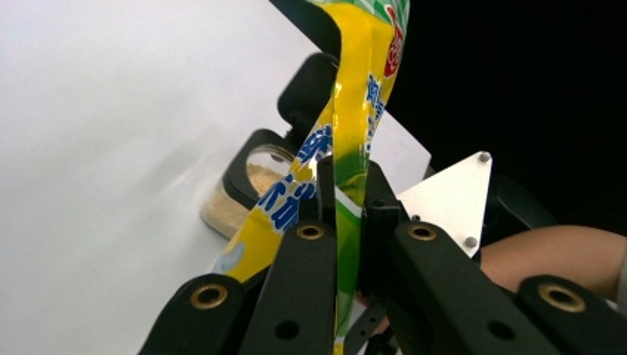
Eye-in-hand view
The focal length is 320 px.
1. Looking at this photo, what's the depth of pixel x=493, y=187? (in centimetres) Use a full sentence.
From the lens, pixel x=493, y=187 is about 46.7 centimetres away.
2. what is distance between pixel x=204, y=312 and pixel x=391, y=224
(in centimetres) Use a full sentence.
The distance of pixel x=204, y=312 from pixel x=391, y=224 is about 4.9 centimetres.
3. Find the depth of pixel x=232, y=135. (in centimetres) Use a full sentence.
Relative to the camera, pixel x=232, y=135 sits at a depth of 36.5 centimetres.
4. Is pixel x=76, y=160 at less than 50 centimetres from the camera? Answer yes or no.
Yes
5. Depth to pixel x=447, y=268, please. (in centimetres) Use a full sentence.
The camera sees pixel x=447, y=268 at a depth of 6.3 centimetres.
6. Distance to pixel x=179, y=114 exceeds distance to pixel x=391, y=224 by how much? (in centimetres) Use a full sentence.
The range offset of pixel x=179, y=114 beyond pixel x=391, y=224 is 25.8 centimetres.
